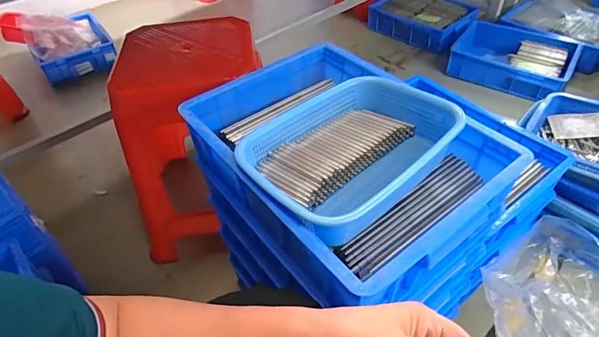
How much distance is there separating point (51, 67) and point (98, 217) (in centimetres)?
71.5

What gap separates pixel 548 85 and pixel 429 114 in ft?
3.302

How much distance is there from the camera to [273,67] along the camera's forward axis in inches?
25.83

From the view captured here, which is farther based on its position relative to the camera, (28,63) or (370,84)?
(28,63)

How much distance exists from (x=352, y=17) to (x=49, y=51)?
123.8cm

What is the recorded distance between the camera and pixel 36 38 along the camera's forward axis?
1.466 m

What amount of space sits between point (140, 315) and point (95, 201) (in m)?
0.917

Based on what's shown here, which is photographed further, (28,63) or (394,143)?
(28,63)

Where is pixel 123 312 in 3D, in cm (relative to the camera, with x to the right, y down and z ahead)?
(-16.1, 13.2, 35.6)

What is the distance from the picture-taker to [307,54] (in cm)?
68.0

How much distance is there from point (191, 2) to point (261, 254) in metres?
1.862

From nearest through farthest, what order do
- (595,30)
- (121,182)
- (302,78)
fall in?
(302,78), (121,182), (595,30)

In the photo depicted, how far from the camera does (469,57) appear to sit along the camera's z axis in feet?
4.778

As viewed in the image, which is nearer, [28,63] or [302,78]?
[302,78]

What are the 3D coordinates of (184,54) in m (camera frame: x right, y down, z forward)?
(-0.238, -0.237, 0.808)

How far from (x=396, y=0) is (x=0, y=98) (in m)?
1.655

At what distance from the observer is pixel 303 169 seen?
52.7 centimetres

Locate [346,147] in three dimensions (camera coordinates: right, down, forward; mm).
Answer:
(68, -31, 564)

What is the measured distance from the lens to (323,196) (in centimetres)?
51.8

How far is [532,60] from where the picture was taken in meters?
1.460

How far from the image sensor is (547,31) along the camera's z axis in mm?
1513

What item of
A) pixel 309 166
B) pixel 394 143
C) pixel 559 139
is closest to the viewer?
pixel 309 166

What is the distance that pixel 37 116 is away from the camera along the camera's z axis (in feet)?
4.942
